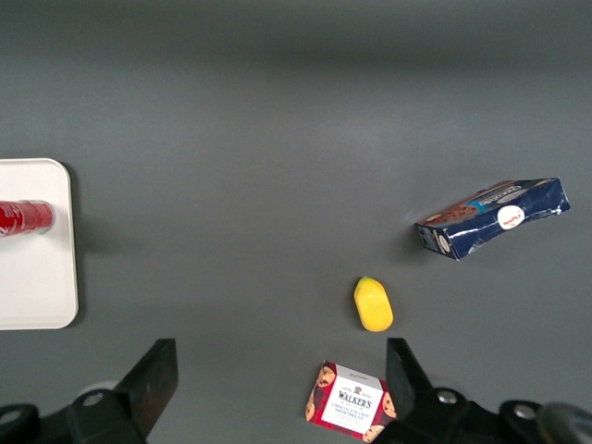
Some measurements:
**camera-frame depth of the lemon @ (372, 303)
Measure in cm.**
The distance between the lens and the lemon @ (372, 303) is 51.6 cm.

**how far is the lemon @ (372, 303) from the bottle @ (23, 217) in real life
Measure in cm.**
The bottle @ (23, 217) and the lemon @ (372, 303) are 49.8 cm apart.

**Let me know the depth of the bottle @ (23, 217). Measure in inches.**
Relative to the camera, the bottle @ (23, 217) sits at a depth of 18.9 in.

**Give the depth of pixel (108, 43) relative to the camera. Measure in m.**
In camera coordinates, pixel (108, 43) has a depth of 0.538 m.

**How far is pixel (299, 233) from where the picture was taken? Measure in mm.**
Measured from the camera, pixel (299, 233) is 556 mm away.

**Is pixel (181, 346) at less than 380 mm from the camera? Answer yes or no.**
no

